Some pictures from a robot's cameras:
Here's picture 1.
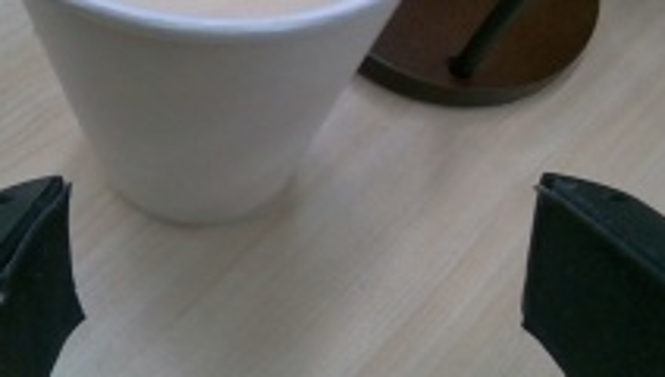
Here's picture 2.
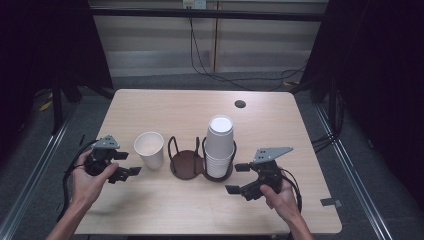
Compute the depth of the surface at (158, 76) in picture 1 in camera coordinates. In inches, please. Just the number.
4.3
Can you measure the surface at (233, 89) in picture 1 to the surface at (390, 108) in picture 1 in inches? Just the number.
4.7
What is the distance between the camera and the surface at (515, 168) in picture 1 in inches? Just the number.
9.0
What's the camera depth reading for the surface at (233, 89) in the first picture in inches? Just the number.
4.5
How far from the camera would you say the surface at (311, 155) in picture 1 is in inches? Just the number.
8.4
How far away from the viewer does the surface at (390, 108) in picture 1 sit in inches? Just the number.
9.0
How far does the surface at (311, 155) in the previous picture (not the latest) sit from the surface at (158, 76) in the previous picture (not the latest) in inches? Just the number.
4.2
